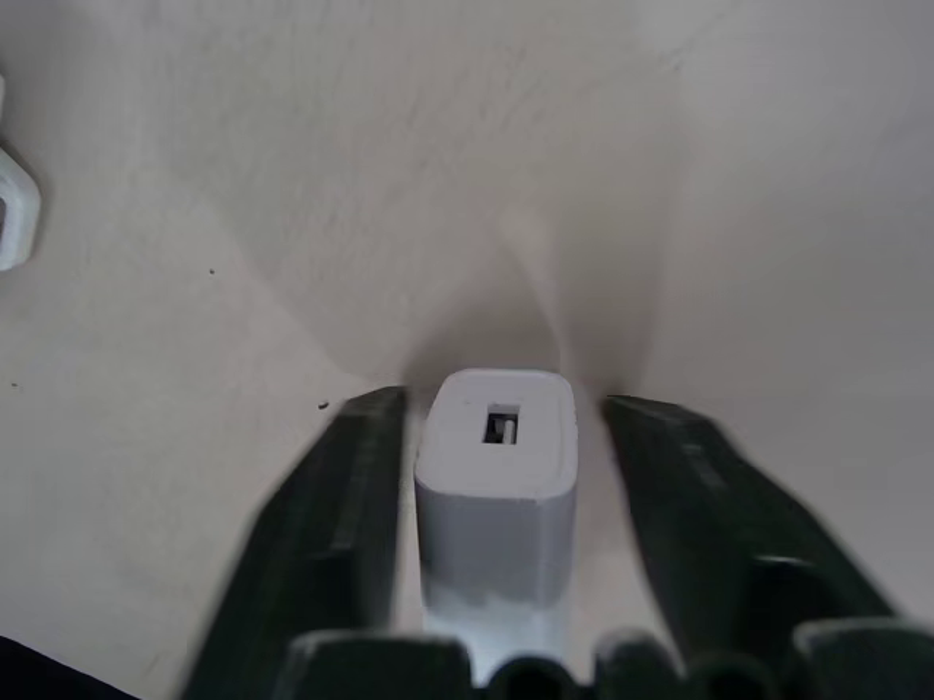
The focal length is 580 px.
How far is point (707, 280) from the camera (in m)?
0.093
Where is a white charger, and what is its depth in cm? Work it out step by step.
Pixel: (498, 455)
Edges: (419, 523), (572, 528)
Size in the image = √((572 − 419)² + (528 − 523)²) = 153 px
Physical size ≈ 2.1 cm
Depth = focal length × physical size / size in the image = 580 × 2.1 / 153 = 8.0 cm
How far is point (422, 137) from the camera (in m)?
0.089
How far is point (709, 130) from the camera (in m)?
0.083
